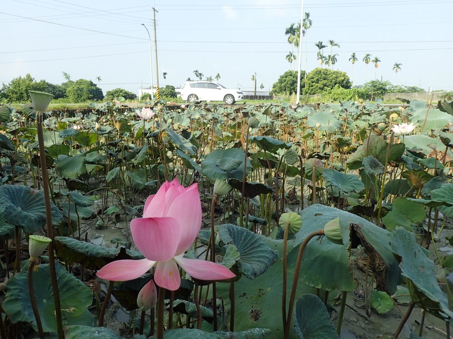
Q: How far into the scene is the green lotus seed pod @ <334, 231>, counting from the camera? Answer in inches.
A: 32.3
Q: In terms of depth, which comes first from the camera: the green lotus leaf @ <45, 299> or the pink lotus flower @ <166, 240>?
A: pink lotus flower
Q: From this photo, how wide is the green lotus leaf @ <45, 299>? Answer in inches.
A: 8.6
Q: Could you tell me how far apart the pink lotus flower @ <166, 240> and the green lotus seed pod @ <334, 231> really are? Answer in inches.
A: 12.9
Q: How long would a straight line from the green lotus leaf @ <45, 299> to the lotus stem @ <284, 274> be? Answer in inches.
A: 24.2
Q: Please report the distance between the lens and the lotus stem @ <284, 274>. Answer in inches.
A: 40.4
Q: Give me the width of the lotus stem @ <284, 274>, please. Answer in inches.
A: 0.3
